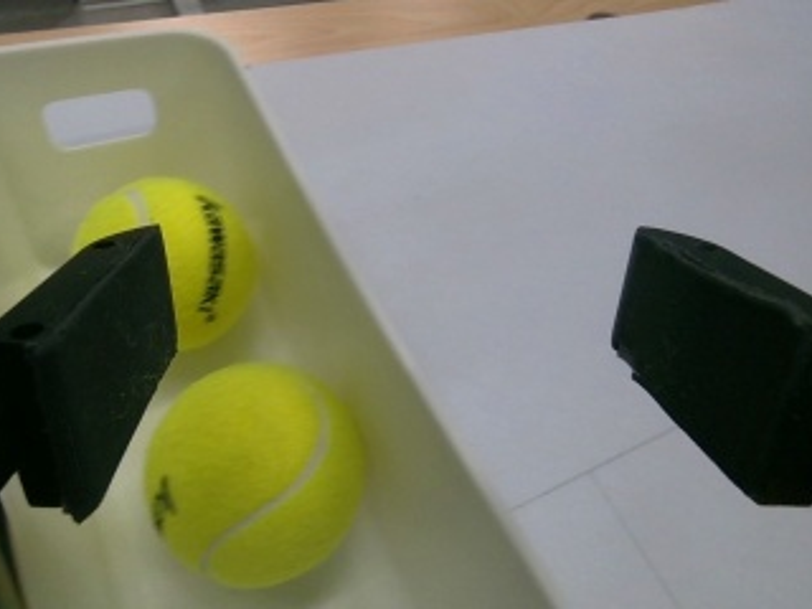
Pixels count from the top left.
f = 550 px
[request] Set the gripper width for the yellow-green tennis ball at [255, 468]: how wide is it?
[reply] 62 mm
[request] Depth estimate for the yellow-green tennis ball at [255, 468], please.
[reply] 148 mm
